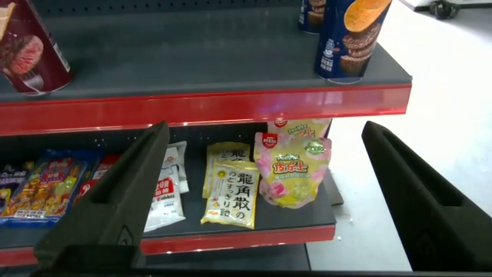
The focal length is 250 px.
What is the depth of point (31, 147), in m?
0.764
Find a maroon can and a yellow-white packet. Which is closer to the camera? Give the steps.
Maroon can: at (34, 65), depth ≈ 28.6 cm
Yellow-white packet: at (231, 202), depth ≈ 66.7 cm
Compare the depths: 28.6 < 66.7
Answer: maroon can
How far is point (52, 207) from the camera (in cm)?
63.4
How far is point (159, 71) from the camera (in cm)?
34.6
